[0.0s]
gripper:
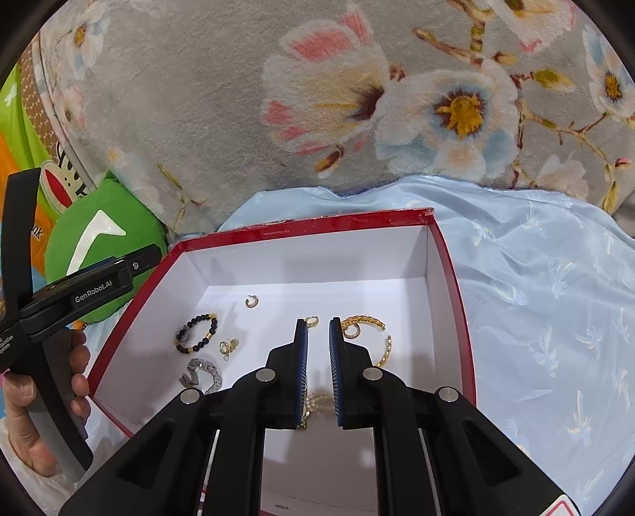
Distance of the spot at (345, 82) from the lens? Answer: 22.9 cm.
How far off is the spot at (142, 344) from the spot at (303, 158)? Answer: 33.2 cm.
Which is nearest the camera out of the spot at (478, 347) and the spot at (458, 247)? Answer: The spot at (478, 347).
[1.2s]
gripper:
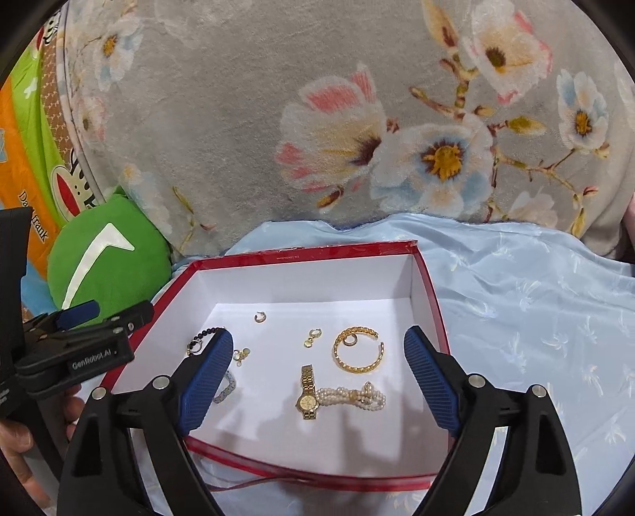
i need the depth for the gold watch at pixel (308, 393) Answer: 23.0 cm.
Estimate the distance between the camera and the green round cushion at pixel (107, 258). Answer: 38.7 cm.
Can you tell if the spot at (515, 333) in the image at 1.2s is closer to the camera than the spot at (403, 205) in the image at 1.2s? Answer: Yes.
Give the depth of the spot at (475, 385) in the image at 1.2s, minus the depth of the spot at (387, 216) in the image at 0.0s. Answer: -15.8 cm.
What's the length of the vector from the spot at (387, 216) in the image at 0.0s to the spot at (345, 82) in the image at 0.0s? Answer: 17.2 cm.
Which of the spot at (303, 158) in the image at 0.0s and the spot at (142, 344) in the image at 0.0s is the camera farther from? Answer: The spot at (303, 158) in the image at 0.0s.
